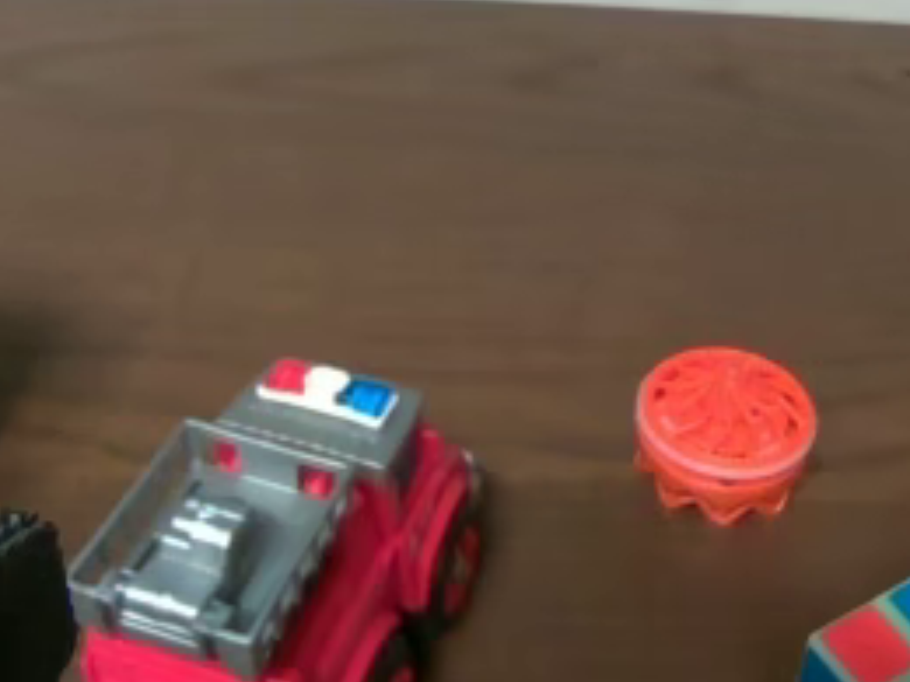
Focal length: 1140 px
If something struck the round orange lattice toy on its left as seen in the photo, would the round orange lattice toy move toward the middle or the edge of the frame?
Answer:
the edge
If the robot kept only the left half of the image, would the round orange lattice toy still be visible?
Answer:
no
